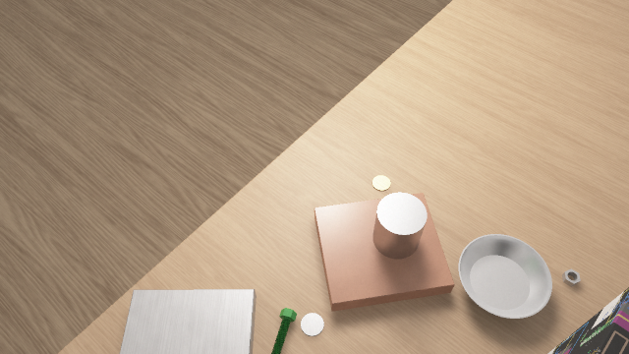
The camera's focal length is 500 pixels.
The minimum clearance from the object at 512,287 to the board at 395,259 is 0.6 cm.
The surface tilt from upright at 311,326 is 90 deg.
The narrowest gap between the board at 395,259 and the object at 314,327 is 1.1 cm.
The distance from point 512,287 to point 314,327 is 18.2 cm.
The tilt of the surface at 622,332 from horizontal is 0 deg.
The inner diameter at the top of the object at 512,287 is 7.8 cm.
